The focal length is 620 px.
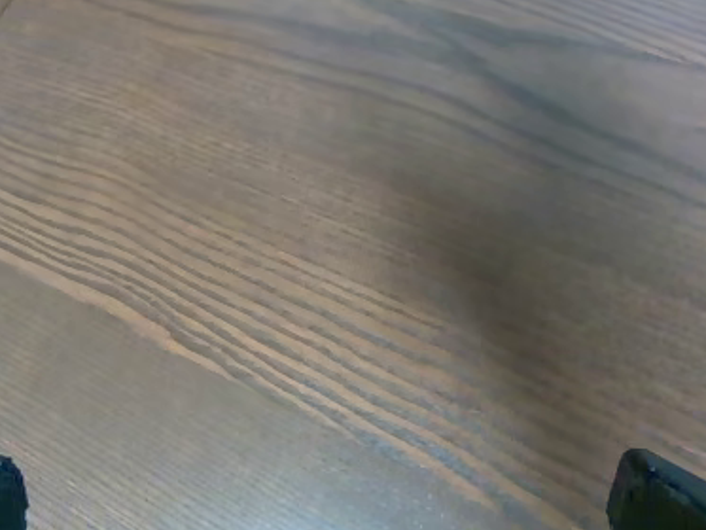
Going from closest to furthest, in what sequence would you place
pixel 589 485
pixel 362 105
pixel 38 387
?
1. pixel 589 485
2. pixel 38 387
3. pixel 362 105

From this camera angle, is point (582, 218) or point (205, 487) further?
point (582, 218)

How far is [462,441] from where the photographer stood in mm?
328

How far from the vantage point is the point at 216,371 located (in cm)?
34.8

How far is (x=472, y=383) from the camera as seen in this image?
337 mm

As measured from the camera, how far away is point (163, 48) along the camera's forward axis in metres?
0.43

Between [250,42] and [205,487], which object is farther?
[250,42]

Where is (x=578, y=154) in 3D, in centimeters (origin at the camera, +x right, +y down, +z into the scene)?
(13.4, -6.6, 37.8)

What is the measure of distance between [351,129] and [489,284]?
131 millimetres

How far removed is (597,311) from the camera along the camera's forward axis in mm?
346

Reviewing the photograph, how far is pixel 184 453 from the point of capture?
1.096 feet

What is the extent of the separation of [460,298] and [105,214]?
22.9 cm

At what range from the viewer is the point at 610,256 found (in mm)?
356

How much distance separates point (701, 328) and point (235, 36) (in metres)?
0.34

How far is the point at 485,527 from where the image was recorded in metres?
0.31

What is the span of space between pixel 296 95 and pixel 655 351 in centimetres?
26.2

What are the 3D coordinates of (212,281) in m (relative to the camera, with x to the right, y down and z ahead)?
(-0.085, 0.010, 0.367)

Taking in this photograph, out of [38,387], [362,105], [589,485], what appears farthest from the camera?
[362,105]

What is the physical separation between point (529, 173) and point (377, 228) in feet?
0.32

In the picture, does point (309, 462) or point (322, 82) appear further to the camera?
point (322, 82)

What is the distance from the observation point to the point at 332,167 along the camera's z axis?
0.39 m

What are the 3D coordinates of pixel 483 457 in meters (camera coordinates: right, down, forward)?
(0.067, 0.100, 0.324)

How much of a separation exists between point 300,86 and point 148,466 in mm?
255
